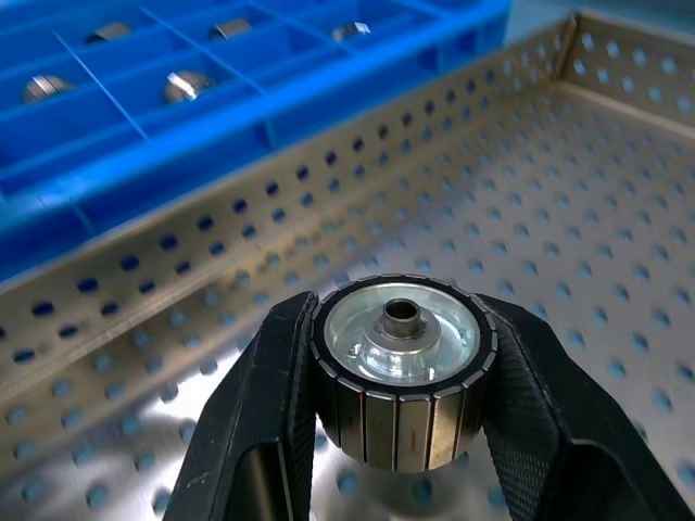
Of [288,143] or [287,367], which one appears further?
[288,143]

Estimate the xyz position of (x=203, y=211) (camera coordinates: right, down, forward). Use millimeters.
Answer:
(-54, -20, 169)

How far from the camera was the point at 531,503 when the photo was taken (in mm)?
66

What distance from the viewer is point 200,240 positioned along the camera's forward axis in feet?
0.57

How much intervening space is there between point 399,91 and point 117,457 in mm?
191

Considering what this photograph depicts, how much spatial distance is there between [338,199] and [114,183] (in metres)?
0.10

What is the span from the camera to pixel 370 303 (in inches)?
3.56

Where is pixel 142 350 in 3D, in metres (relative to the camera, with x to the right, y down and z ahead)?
(-0.077, 0.034, 0.166)

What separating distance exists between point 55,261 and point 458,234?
158mm

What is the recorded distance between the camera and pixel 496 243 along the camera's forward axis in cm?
18.9

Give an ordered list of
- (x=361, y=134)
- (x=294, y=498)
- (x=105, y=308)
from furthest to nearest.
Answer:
(x=361, y=134) → (x=105, y=308) → (x=294, y=498)

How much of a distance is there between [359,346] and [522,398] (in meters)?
0.03

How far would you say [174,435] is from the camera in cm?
14.3

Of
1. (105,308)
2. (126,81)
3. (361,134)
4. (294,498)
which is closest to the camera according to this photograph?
(294,498)

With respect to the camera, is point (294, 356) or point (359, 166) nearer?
point (294, 356)

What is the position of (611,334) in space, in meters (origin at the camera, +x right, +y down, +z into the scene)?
(0.099, 0.027, 0.156)

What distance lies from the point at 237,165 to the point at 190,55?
0.12 m

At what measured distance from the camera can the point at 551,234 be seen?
19.0 centimetres

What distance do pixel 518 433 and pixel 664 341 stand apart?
0.12 metres

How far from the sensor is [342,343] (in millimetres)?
82

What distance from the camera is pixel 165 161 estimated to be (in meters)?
0.15

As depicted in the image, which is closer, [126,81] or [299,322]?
[299,322]

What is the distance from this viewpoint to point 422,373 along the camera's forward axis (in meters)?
0.07
